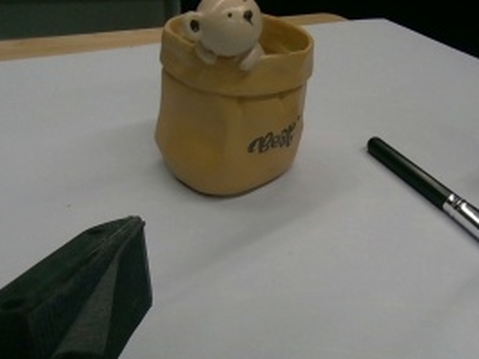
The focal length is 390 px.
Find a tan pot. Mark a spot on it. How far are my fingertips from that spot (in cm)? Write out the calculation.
Where the fingertips would meet: at (331, 240), depth ≈ 11.4 cm
Tan pot: at (230, 115), depth ≈ 18.6 cm
Ahead = object depth − fingertip depth = 18.6 − 11.4 = 7.2 cm
Right of the fingertips ≈ -4.2 cm
Down from the fingertips ≈ -5.5 cm
Distance = √(ahead² + right² + down²) = √(7.2² + (-4.2)² + (-5.5)²) = 10.0 cm
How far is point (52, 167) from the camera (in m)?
0.215
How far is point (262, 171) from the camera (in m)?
0.218
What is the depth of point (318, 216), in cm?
22.1
